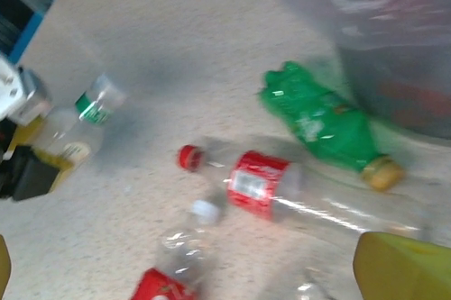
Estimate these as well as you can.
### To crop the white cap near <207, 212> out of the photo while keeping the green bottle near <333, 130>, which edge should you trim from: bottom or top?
bottom

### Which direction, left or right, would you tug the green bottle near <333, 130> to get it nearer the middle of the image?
left

